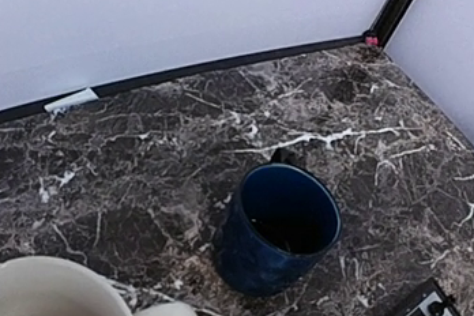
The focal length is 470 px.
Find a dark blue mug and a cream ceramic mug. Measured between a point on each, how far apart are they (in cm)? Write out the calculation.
Dark blue mug: at (282, 222), depth ≈ 41.3 cm
Cream ceramic mug: at (37, 296), depth ≈ 25.0 cm
Offset across the image ≈ 17.8 cm
Depth offset = 41.3 - 25.0 = 16.3 cm
Distance = sqrt(offset across the image^2 + depth offset^2) = sqrt(17.8^2 + 16.3^2) = 24.1 cm
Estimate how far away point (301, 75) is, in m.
0.614
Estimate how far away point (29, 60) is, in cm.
45.0
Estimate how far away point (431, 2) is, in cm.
67.9
